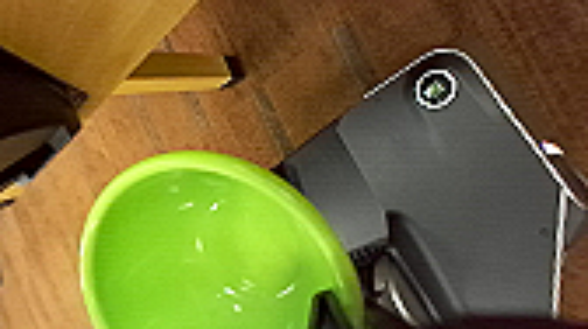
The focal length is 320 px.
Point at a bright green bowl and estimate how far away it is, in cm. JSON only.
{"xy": [211, 253], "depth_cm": 16.6}
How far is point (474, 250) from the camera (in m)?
0.47
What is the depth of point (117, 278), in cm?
15.2
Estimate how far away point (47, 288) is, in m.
1.90
